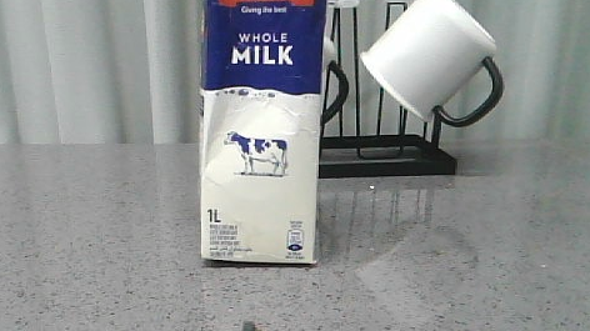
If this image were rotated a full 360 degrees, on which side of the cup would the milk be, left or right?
left

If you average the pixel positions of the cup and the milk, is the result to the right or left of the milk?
right

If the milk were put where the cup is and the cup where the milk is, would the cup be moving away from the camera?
no

